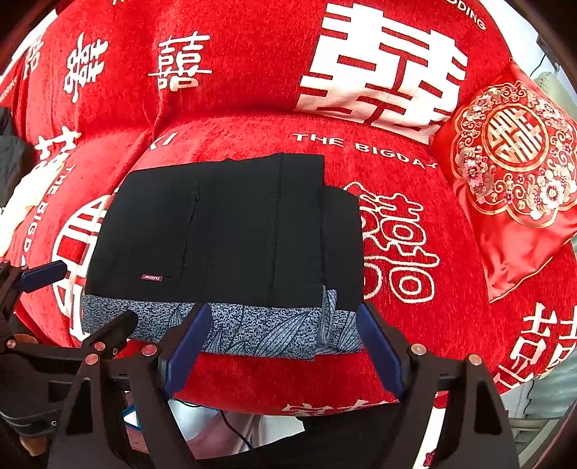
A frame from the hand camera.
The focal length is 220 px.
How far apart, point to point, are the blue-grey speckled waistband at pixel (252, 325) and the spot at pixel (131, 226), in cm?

16.0cm.

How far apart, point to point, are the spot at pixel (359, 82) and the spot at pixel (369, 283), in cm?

37.2cm.

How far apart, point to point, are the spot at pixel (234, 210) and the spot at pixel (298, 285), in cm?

8.8cm.

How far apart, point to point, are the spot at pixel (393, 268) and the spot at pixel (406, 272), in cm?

1.9cm.

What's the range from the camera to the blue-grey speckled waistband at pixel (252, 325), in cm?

15.7cm.

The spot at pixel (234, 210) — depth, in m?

0.197m.

